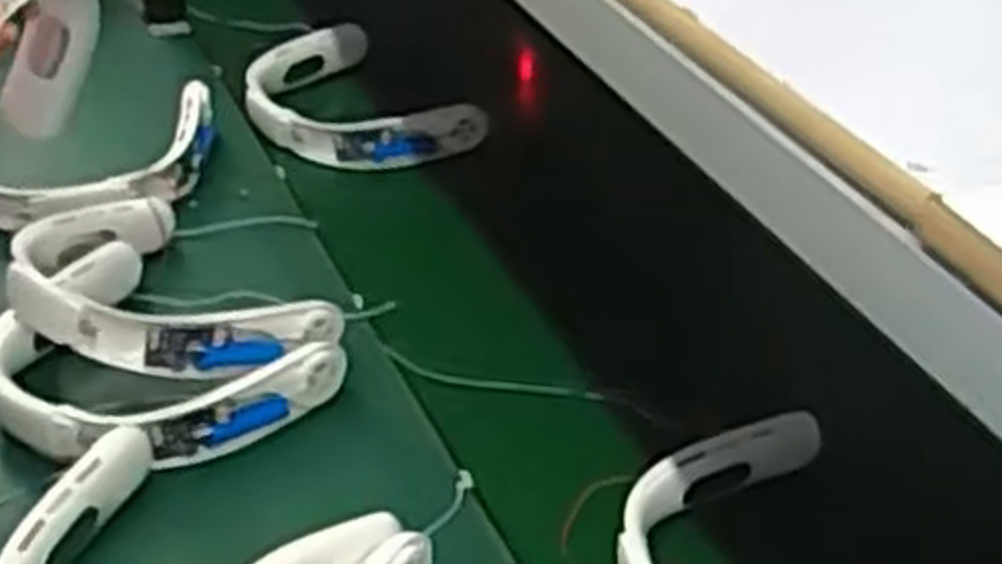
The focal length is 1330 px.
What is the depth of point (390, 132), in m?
1.385
